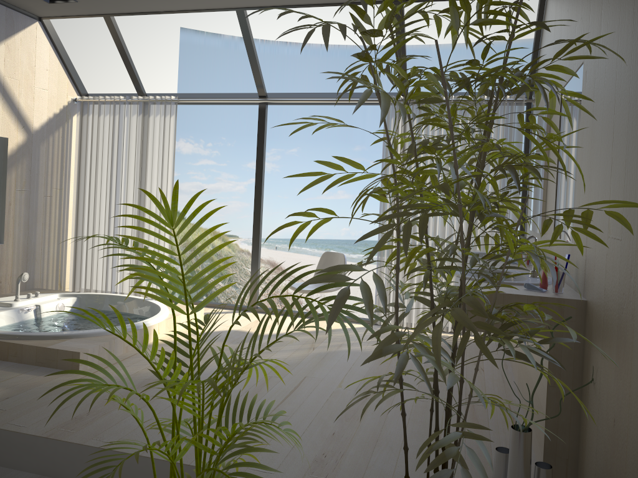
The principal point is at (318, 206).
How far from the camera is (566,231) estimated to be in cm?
285

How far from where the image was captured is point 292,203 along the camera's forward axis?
1559 centimetres

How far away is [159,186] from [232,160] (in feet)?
32.1

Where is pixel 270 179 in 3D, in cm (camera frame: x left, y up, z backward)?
(136, 74, -1551)

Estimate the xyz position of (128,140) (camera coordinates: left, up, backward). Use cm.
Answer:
(197, 67, -570)

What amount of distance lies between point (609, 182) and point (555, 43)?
0.94 metres

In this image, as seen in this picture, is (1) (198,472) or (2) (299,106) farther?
(2) (299,106)

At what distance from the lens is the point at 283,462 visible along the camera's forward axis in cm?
236

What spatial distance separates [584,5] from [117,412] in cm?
306

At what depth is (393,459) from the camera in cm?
244

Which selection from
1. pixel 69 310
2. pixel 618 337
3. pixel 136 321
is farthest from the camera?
pixel 69 310

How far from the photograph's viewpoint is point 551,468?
2136 mm

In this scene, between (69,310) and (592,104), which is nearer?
(592,104)

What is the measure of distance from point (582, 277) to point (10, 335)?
135 inches

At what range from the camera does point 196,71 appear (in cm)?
1484

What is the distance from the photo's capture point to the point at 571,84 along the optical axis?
2.93 metres

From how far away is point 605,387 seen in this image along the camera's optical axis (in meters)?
1.91

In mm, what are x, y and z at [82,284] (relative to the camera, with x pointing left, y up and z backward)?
(2495, -832, -5820)

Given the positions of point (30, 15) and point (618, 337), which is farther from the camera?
point (30, 15)

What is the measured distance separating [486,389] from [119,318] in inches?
108

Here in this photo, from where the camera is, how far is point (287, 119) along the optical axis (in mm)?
15542

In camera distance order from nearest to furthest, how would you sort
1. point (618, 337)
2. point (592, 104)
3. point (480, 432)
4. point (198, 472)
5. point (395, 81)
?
point (395, 81)
point (198, 472)
point (618, 337)
point (592, 104)
point (480, 432)

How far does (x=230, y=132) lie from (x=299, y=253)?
3.90m
